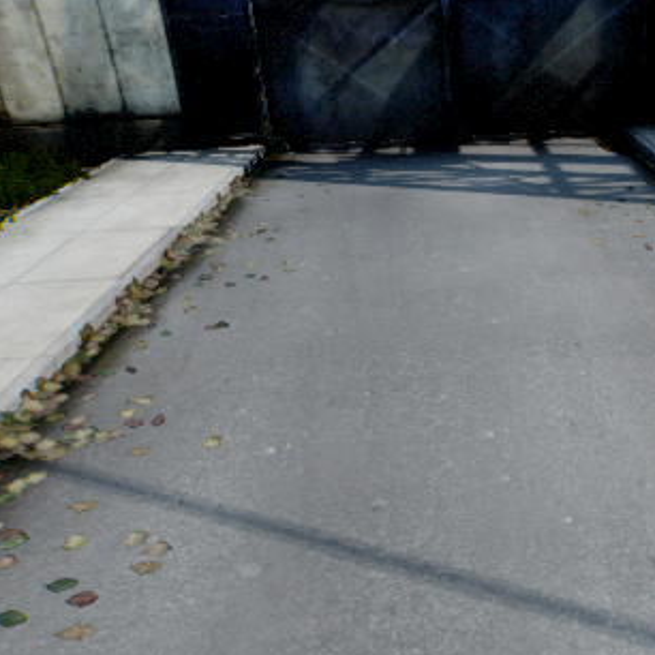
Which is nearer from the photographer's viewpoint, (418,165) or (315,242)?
(315,242)

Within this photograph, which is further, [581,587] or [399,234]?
[399,234]

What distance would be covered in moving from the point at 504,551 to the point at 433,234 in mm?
5895

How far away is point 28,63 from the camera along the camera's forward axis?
14.8 metres

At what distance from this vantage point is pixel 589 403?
5.40m

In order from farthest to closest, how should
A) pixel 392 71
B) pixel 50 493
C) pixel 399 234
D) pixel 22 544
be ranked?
pixel 392 71 > pixel 399 234 > pixel 50 493 > pixel 22 544

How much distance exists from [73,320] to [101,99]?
28.7ft

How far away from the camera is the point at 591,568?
13.0 ft

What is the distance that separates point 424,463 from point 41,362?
152 inches

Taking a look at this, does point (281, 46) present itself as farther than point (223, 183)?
Yes

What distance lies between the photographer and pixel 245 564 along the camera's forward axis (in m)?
4.48

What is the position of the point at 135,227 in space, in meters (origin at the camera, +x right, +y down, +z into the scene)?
(-2.66, -1.45, 10.44)

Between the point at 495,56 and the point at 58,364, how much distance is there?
34.1 feet

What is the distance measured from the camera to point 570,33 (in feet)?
42.2

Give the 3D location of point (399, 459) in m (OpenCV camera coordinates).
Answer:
(0.57, 0.98, 5.15)

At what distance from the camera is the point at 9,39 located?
14631 millimetres

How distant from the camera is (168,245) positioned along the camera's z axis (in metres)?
9.70

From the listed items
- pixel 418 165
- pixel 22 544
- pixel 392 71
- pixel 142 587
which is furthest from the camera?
pixel 392 71

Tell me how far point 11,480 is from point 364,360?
2.95 metres

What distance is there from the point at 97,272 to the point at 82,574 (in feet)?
16.3

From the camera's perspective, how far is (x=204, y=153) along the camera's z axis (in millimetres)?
14672

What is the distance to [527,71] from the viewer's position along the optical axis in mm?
13306

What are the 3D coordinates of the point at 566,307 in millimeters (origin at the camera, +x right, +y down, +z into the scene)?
(2555, -219, 6965)
